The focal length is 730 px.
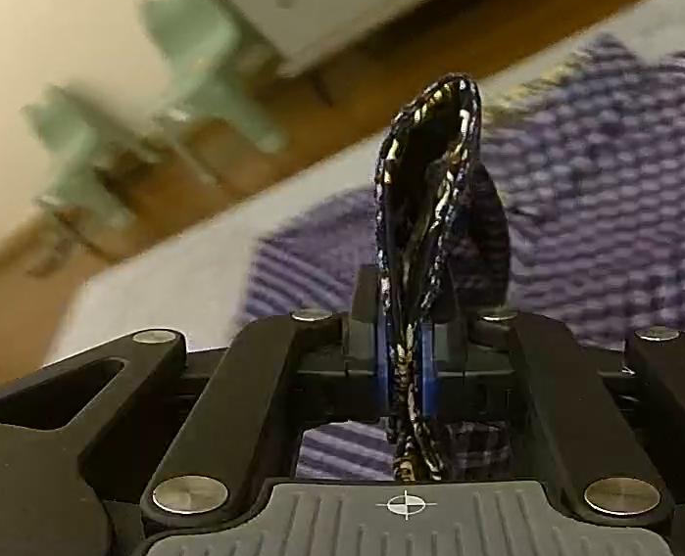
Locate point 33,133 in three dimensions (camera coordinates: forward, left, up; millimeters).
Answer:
(2563, 1168, 495)

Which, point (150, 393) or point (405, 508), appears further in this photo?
point (150, 393)

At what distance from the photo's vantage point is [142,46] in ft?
6.941

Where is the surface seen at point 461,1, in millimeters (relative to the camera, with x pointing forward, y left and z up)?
(1652, -280, 656)

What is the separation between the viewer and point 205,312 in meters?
0.623

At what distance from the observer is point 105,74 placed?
2252 millimetres

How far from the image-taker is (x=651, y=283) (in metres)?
0.322

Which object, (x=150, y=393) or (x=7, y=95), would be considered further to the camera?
(x=7, y=95)

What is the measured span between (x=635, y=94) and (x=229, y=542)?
396 mm

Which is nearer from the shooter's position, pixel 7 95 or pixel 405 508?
pixel 405 508

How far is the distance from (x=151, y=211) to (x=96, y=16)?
2.156ft

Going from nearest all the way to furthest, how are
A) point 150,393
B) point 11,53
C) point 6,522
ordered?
point 6,522 → point 150,393 → point 11,53

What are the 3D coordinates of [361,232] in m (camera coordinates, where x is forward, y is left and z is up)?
(0.512, -0.013, 0.032)

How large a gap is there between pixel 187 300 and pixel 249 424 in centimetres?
60.5

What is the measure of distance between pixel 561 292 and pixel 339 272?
0.588 feet

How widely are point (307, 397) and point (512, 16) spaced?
4.968 ft

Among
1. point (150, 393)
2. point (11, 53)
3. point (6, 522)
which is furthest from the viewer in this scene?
point (11, 53)

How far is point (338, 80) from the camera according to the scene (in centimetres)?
189.0

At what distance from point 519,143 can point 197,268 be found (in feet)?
1.186

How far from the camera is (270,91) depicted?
2.003 metres

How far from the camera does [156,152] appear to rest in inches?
98.62

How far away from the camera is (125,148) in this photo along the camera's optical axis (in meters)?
2.491

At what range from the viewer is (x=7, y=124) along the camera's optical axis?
8.362 feet
